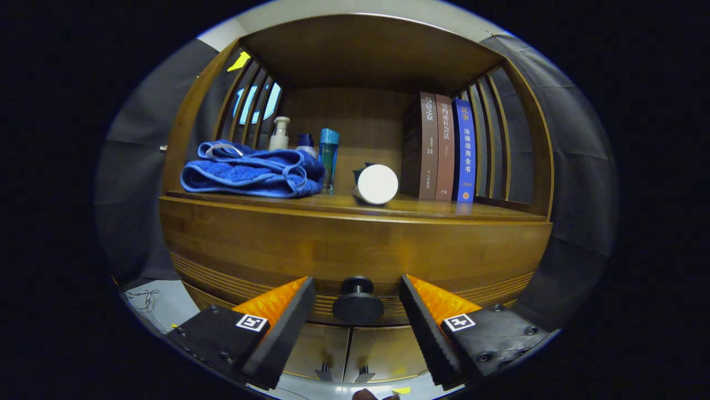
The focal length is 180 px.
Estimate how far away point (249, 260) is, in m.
0.134
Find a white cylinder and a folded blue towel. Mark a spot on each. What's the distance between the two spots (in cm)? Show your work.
White cylinder: at (377, 184), depth ≈ 16.4 cm
Folded blue towel: at (252, 172), depth ≈ 16.0 cm
Offset in the image plane ≈ 12.7 cm
Depth offset = 16.4 − 16.0 = 0.4 cm
Total distance = √(offset in the image plane² + depth offset²) = √(12.7² + 0.4²) = 12.7 cm
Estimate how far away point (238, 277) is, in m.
0.136
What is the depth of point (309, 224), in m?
0.131
